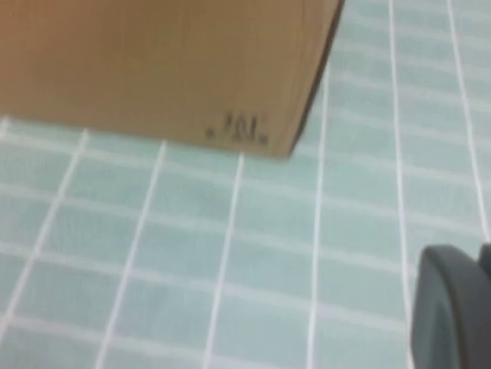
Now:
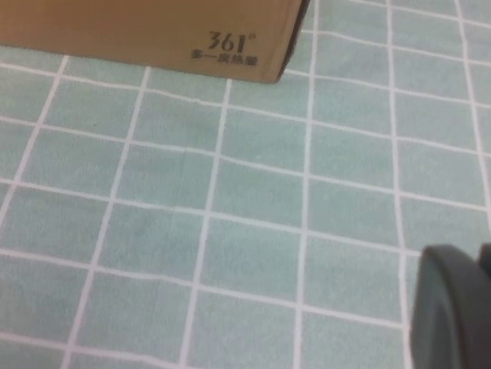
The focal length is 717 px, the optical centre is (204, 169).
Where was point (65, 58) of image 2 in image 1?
[85, 134]
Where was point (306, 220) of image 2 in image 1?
[316, 293]
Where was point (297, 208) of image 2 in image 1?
[306, 282]
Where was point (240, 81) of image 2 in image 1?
[252, 157]
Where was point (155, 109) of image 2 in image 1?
[170, 184]
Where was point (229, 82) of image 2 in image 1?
[241, 159]
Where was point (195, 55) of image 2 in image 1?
[209, 133]
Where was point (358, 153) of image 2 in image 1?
[367, 229]
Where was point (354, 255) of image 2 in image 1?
[363, 331]
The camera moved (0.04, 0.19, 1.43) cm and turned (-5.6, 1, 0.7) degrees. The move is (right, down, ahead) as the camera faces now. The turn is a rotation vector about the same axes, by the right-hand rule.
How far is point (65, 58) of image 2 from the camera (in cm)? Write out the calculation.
In image 1: (85, 134)
Lens distortion: small
With the camera's turn undone = (85, 134) rotated by (5.6, -1, -0.7) degrees = (70, 65)
Shift in y = 65 - 58 = 7 px, too small to triangulate
Depth by eye ≈ 42.7 cm
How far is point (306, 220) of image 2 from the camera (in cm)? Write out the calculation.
In image 1: (316, 293)
Lens distortion: small
With the camera's turn undone = (316, 293) rotated by (5.6, -1, -0.7) degrees = (303, 220)
Shift in x = 303 - 306 = -3 px, too small to triangulate
Depth by eye ≈ 37.2 cm
